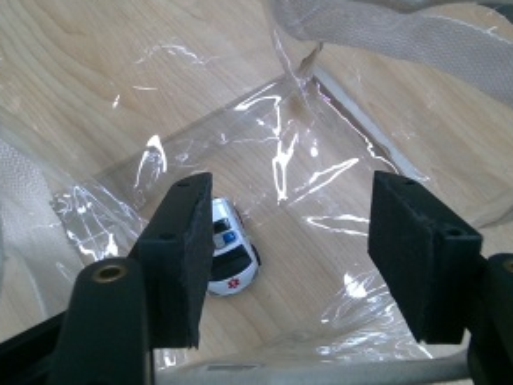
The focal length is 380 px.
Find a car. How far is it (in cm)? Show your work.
Pixel: (229, 248)
Edges: (232, 293), (237, 216)
Size in pixels = sqrt((237 - 232)^2 + (293 - 216)^2) = 77 px
Physical size: about 4.9 cm
Depth = focal length * physical size / size in pixels = 380 * 4.9 / 77 = 24.2 cm
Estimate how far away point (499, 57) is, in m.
0.164
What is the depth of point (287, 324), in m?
0.257
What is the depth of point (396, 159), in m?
0.306
